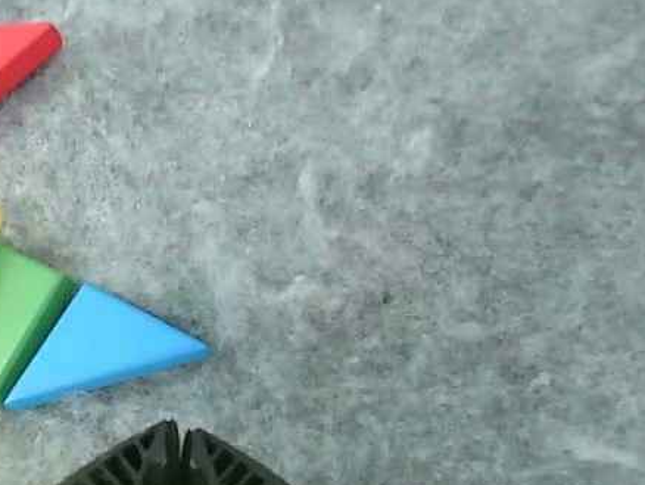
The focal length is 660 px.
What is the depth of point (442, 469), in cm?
14.2
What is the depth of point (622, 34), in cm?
15.9
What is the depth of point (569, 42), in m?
0.161
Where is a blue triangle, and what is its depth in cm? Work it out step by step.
Location: (99, 345)
Endpoints: (82, 287), (108, 385)
Size in pixels = sqrt((108 - 82)^2 + (385 - 287)^2) = 101 px
Real size ≈ 2.4 cm
Distance = focal length * real size / size in pixels = 660 * 2.4 / 101 = 15.7 cm
